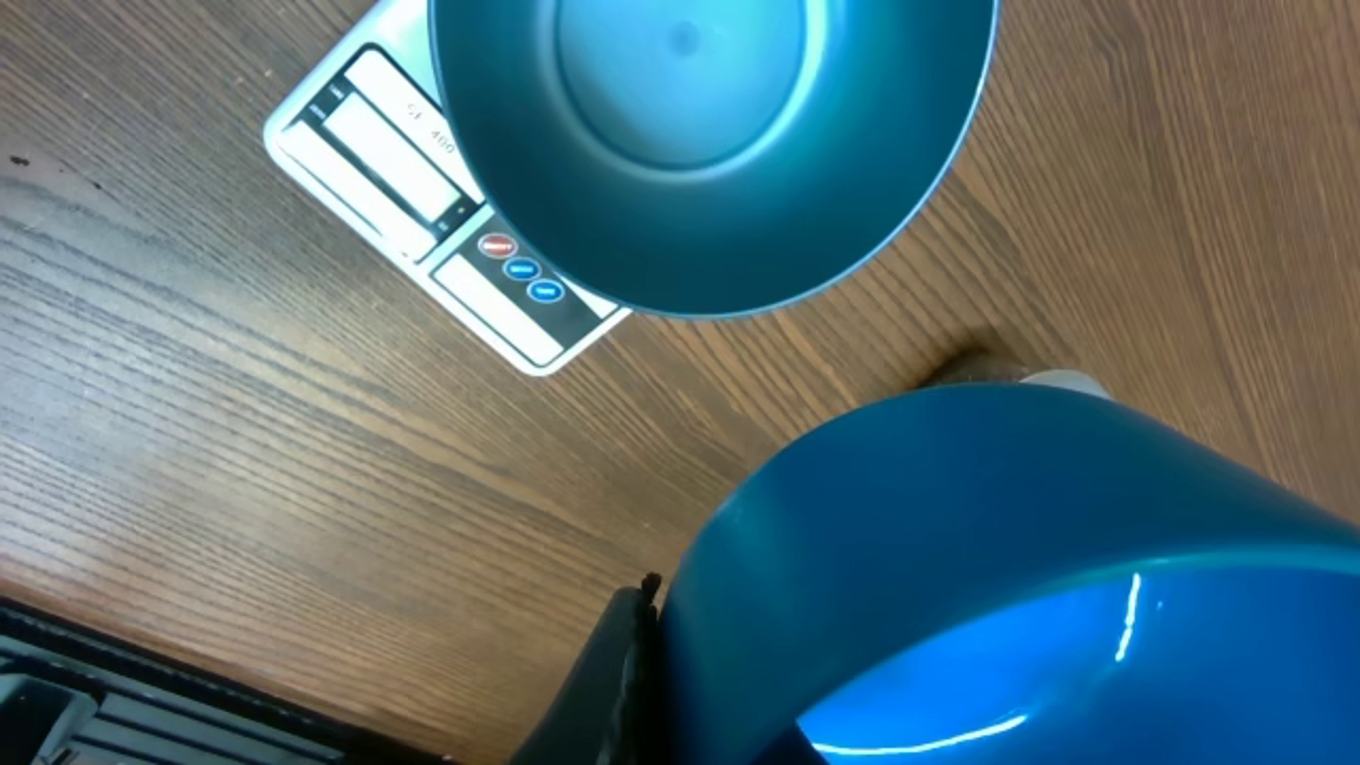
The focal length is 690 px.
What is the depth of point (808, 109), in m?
0.268
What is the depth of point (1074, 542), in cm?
5.6
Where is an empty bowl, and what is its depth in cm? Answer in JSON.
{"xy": [712, 128], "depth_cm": 26.9}
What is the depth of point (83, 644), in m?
0.351
